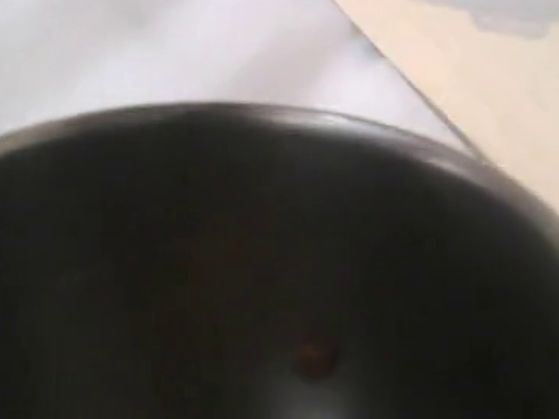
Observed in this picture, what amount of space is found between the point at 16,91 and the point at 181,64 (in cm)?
10.8

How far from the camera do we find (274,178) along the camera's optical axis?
118 millimetres

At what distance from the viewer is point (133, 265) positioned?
0.12 metres

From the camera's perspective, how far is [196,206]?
120 mm

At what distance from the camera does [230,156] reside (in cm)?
11.7

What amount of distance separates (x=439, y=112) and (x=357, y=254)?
1.289 feet

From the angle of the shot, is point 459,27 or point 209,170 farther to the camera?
point 459,27

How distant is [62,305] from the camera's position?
116 mm

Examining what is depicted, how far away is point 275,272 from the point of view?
0.402 feet

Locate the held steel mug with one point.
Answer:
(227, 354)

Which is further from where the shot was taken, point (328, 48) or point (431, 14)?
point (328, 48)

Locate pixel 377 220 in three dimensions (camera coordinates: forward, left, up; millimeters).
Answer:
(115, -15, -2)

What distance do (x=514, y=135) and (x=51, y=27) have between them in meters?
0.30

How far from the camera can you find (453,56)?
1.476 feet

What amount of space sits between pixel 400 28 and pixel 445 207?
0.38 m

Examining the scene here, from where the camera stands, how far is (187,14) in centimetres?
51.0

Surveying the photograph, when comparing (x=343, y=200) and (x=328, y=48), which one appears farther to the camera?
(x=328, y=48)

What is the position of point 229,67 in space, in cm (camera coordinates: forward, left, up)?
(50.1, 3.3, 9.3)
